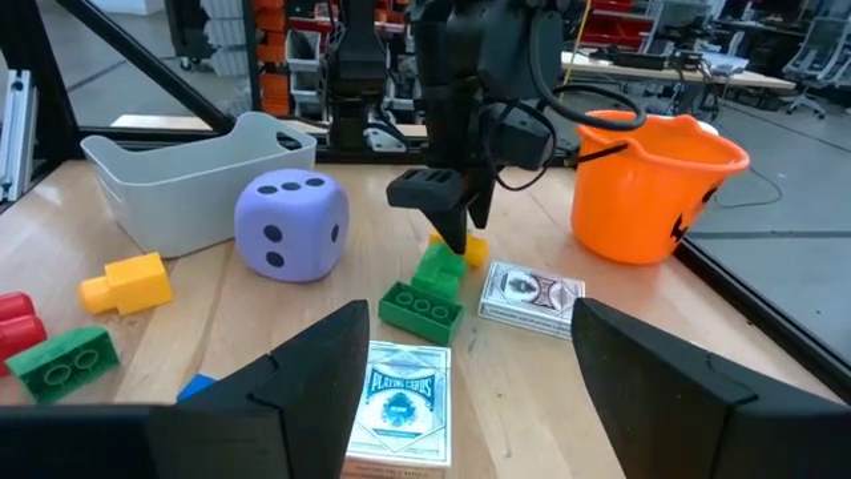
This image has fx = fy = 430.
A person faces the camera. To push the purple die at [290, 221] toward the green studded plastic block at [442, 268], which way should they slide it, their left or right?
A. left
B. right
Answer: A
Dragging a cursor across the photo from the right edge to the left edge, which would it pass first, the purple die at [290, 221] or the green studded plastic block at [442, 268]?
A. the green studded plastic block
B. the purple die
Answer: A
